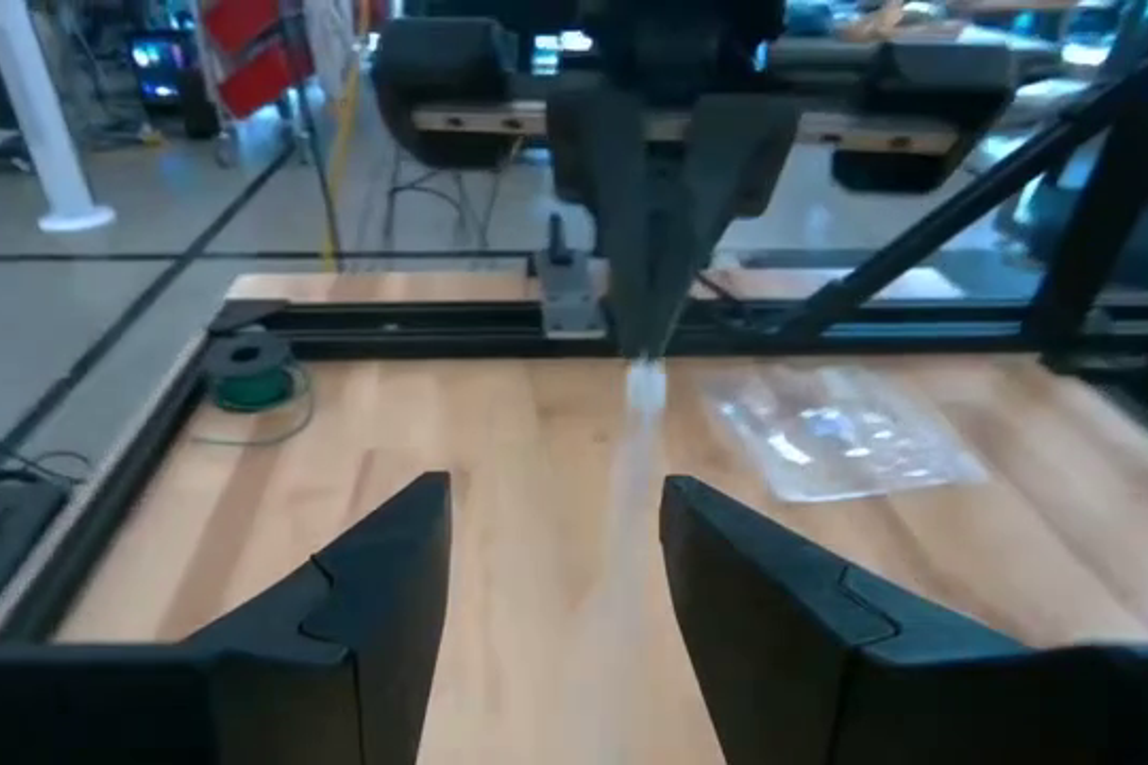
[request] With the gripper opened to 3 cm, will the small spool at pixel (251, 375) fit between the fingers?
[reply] nope
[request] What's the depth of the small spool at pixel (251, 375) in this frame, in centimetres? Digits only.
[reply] 52.8
